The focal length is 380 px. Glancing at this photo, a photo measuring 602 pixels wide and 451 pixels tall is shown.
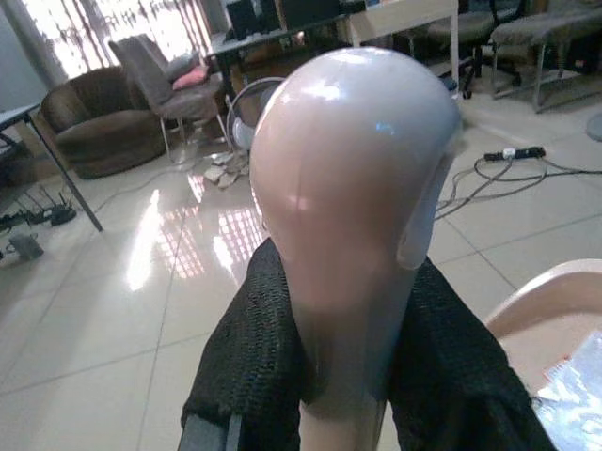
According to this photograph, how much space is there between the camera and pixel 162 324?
48.38 inches

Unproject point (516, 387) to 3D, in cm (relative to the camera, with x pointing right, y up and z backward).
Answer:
(3.5, -2.7, -6.4)

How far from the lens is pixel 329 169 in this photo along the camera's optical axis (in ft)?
0.201

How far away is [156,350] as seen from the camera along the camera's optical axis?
3.725 feet

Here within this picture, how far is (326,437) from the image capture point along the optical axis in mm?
87

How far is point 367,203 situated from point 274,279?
0.021 metres

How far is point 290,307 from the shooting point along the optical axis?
0.063 metres

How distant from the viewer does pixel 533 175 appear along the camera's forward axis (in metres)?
1.450

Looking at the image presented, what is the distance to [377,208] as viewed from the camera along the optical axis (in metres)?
0.063

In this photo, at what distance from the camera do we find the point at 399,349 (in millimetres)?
68

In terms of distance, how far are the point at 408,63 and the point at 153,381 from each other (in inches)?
45.90

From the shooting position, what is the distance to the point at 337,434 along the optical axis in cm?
8.5

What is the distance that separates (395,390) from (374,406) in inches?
0.42

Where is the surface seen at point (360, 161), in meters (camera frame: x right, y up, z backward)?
(0.009, 0.010, -0.060)

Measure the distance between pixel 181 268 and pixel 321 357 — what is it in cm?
149.6

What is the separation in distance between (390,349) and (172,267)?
153.2 cm

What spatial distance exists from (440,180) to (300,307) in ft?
0.115

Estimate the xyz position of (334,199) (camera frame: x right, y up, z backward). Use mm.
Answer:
(5, 4, -63)
